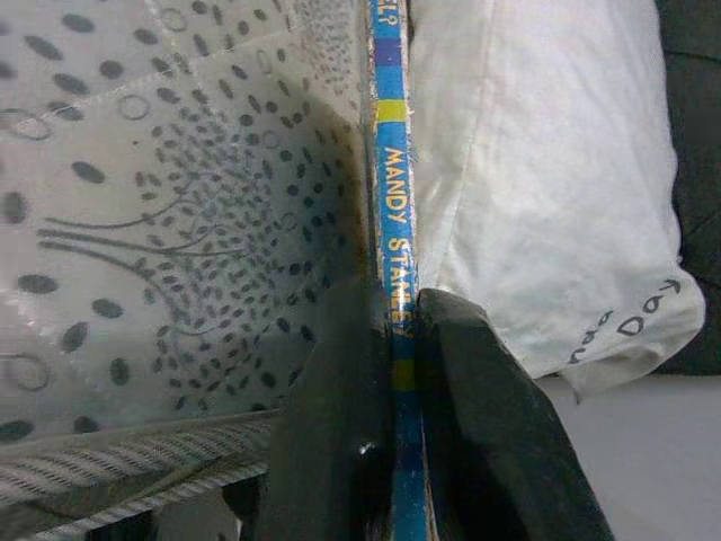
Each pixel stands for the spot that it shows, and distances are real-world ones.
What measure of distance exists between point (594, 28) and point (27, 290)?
0.368 m

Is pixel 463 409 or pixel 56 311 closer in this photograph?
pixel 463 409

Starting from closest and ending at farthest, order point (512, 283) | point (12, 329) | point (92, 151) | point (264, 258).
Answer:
point (12, 329) < point (92, 151) < point (264, 258) < point (512, 283)

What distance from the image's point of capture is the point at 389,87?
10.7 cm

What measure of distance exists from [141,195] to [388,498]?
0.425ft

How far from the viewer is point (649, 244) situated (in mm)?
334

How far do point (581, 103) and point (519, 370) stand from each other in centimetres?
30.2

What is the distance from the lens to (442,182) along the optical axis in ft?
1.058

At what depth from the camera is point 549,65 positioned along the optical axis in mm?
313

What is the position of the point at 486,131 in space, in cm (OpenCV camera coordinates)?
(8.2, -9.5, 31.0)

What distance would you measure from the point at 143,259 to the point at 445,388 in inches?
4.72

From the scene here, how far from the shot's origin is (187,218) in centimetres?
16.5

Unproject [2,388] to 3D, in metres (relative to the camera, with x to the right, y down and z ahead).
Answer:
(-0.091, 0.030, 0.115)

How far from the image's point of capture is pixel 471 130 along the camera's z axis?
0.317 m

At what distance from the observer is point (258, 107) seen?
8.02 inches

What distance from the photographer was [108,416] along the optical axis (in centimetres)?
13.3

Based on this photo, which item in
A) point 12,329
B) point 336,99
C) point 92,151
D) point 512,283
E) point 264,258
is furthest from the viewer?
point 512,283

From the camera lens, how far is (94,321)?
0.439 ft

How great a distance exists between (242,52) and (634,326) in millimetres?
352

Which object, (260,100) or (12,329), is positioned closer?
(12,329)

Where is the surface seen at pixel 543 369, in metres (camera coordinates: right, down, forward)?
(0.134, 0.074, 0.343)

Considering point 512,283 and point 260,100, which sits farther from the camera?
point 512,283

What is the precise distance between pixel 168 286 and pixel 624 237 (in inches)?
11.87
